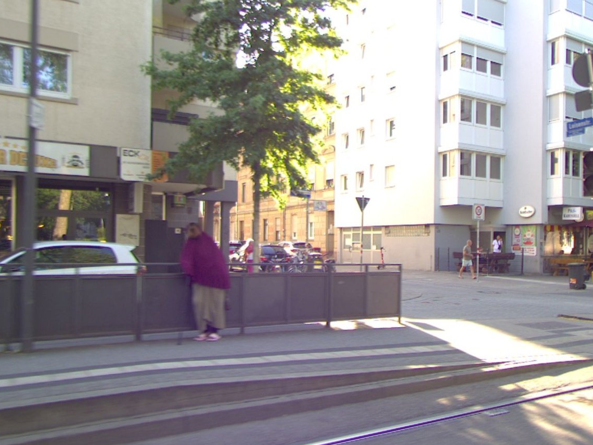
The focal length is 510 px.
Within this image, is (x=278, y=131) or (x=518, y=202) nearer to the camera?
(x=278, y=131)

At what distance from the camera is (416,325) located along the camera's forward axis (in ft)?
26.3

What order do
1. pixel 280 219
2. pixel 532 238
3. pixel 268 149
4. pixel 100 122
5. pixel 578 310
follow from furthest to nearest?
pixel 280 219 > pixel 532 238 > pixel 100 122 > pixel 268 149 > pixel 578 310

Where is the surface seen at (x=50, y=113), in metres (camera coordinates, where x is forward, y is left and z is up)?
(14.10, 6.62, 2.82)

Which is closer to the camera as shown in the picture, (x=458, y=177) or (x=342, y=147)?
(x=458, y=177)

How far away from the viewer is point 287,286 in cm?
754

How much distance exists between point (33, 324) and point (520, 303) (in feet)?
35.3

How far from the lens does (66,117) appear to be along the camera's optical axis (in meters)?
14.3

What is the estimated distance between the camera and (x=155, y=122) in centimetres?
1669

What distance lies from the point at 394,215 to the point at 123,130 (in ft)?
59.0

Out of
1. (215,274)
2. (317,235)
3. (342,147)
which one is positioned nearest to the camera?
(215,274)

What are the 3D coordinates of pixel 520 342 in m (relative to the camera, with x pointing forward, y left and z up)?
(7.28, -3.25, -1.67)

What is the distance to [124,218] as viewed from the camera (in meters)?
15.0

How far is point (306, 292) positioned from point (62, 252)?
533cm

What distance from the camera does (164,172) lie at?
45.2 ft

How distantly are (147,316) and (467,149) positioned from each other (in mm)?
23165

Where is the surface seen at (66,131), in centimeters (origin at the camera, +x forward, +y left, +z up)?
(1428, 629, 237)

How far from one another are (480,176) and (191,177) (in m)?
18.3

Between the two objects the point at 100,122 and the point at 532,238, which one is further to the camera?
the point at 532,238

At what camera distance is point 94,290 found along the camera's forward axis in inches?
248

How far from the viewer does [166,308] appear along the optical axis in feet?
22.0

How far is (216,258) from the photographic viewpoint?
6.73 m

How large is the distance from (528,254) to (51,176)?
22338 millimetres
